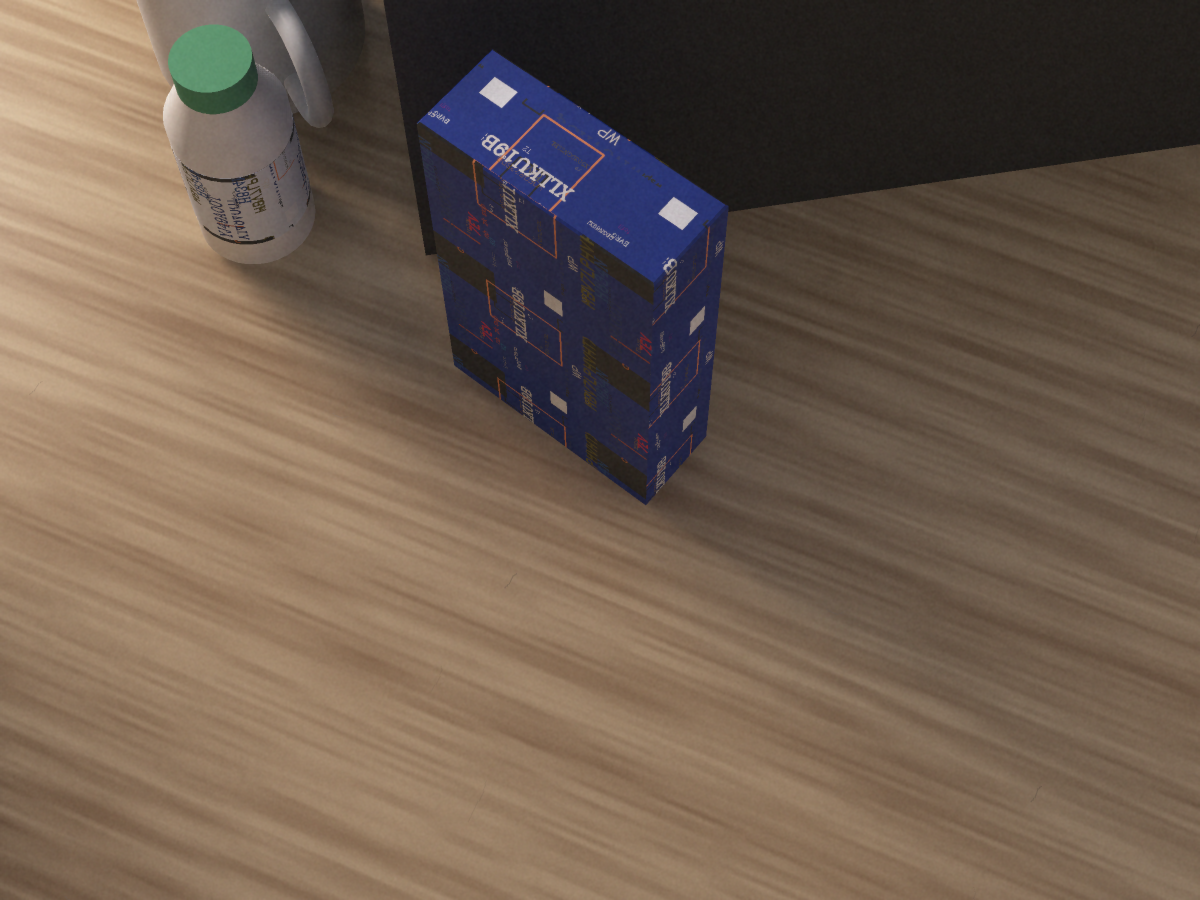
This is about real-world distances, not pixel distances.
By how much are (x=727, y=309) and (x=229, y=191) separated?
197 mm

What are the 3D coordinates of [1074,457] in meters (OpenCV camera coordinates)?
(0.180, 0.003, 0.735)

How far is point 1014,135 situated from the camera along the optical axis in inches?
30.23

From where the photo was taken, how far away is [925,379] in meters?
0.750

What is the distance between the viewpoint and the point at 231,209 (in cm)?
73.8

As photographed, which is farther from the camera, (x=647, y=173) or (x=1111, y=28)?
(x=1111, y=28)

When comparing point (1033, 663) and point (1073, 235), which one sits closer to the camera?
point (1033, 663)

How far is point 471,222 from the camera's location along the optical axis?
0.638 meters

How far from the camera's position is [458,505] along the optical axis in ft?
2.388

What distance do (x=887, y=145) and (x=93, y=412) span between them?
325 millimetres

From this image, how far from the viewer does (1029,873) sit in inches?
26.23

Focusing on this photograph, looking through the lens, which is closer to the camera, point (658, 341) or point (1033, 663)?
point (658, 341)

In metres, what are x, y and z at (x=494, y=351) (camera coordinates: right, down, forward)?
(-0.039, -0.036, 0.712)

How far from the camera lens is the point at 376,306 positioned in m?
0.766

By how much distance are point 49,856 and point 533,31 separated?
0.329m

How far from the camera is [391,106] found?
31.79 inches

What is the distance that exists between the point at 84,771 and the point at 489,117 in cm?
27.4

